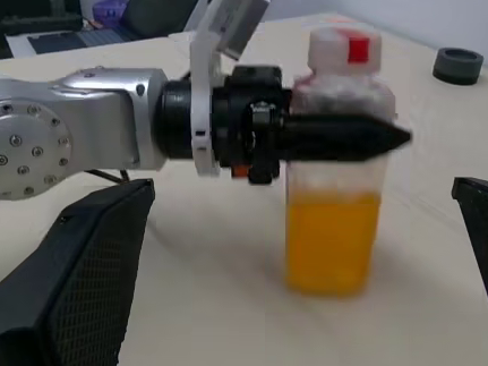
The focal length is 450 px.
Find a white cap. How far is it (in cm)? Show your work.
Position in the image: (341, 50)
Edges: (309, 50), (381, 50)
Size in the image = 381 − 309 = 72 px
True size ≈ 3.8 cm
Depth = focal length × true size ÷ size in the image = 450 × 3.8 ÷ 72 = 23.8 cm
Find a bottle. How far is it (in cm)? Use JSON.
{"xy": [334, 197], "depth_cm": 25.5}
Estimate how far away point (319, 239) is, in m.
0.272
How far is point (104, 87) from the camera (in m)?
0.244
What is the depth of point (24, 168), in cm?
23.1
